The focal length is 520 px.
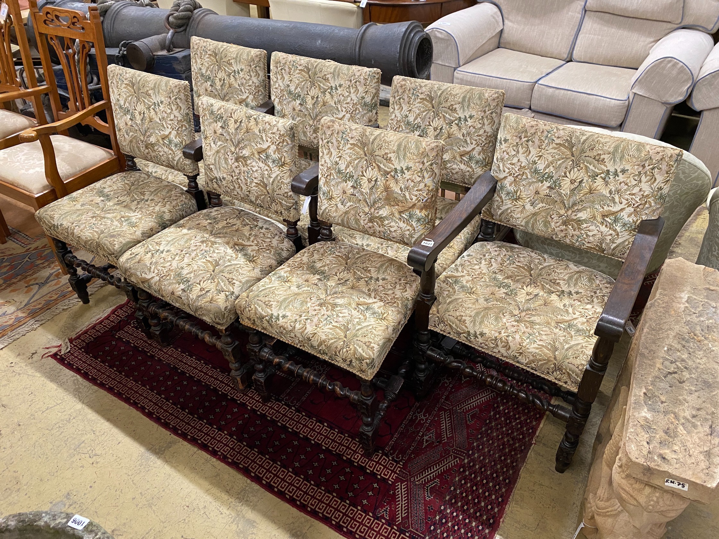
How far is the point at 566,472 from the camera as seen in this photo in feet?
5.55

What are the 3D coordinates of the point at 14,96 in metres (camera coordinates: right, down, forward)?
(-1.72, -0.86, 2.59)

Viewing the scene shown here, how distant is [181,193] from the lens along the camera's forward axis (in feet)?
7.36

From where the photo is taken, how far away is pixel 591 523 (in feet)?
4.90

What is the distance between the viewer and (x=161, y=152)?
2.18m

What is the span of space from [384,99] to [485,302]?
2919 mm

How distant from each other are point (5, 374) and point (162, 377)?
2.08 ft

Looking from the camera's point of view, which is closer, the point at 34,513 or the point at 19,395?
the point at 34,513

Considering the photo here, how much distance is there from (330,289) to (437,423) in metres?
0.62

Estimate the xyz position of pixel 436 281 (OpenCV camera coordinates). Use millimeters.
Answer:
(251, 38, 1708)

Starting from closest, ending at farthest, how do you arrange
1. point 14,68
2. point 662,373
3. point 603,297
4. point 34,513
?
1. point 34,513
2. point 662,373
3. point 603,297
4. point 14,68

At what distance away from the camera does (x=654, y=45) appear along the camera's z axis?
3172 mm

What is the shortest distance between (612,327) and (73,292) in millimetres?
2298

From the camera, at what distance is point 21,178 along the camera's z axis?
91.6 inches

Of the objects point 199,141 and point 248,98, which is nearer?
point 199,141

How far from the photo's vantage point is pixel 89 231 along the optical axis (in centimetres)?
203

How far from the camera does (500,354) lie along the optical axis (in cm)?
155

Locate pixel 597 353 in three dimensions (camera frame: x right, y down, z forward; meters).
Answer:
(0.64, 0.23, 1.40)

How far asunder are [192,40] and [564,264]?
198cm

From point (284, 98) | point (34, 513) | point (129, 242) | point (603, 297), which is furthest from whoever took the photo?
point (284, 98)

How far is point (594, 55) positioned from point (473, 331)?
2.70 m

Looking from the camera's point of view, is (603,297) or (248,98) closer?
(603,297)

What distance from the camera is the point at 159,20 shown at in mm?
3334
